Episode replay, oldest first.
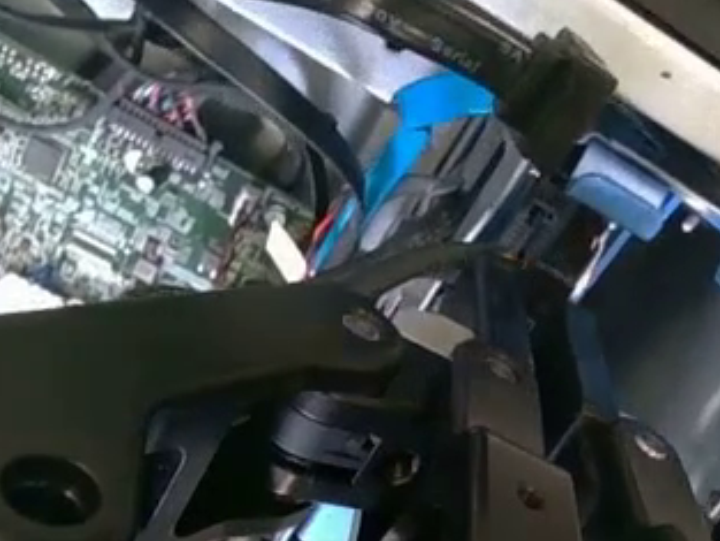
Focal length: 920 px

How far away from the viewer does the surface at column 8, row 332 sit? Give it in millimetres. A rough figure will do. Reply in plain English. Maybe 86 millimetres.
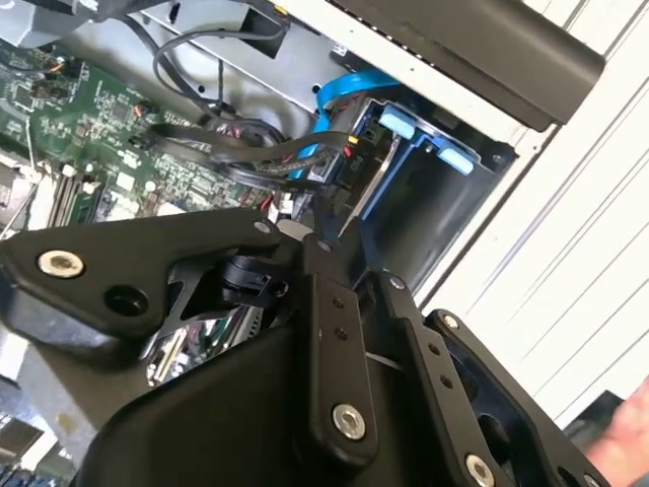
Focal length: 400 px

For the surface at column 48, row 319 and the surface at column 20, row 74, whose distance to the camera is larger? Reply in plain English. It's the surface at column 20, row 74.
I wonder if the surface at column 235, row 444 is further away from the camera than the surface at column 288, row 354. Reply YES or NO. NO
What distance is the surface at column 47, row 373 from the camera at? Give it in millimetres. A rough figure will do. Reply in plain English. The surface at column 47, row 373 sits about 65 millimetres away.
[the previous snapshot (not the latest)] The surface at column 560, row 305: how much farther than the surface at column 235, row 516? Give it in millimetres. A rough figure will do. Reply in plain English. 50 millimetres more distance.
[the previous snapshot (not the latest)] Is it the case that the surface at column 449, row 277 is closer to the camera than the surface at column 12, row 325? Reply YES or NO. NO
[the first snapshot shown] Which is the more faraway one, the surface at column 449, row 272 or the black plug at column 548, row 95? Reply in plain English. The surface at column 449, row 272, it's more distant.
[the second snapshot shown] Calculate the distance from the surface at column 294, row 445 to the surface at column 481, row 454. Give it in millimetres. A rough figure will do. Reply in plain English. approx 33 millimetres
